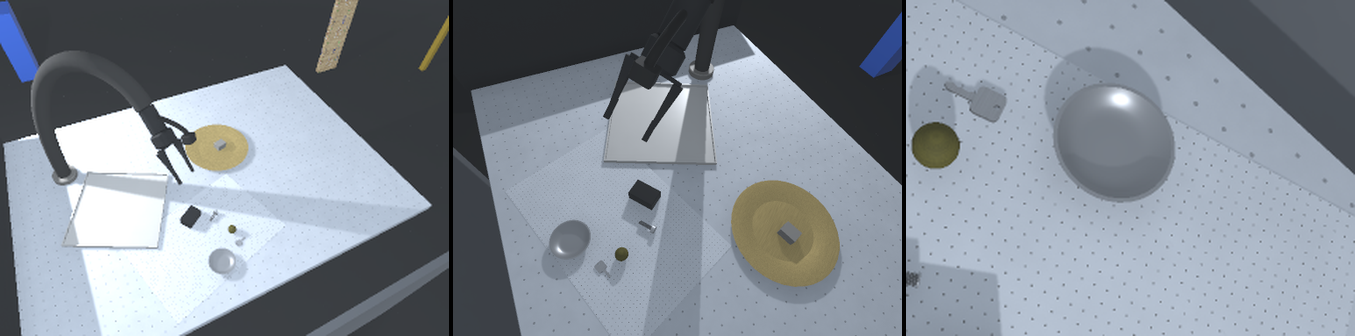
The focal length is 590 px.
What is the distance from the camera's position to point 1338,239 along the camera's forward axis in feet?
1.549

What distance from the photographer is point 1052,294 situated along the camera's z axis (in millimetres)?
386

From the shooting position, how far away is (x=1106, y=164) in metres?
0.424

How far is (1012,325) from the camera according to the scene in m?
0.371

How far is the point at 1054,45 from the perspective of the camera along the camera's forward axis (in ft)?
1.465

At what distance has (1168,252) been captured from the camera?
16.60 inches

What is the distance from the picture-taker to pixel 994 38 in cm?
43.1

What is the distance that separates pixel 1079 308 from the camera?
0.388m

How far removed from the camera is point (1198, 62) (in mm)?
485
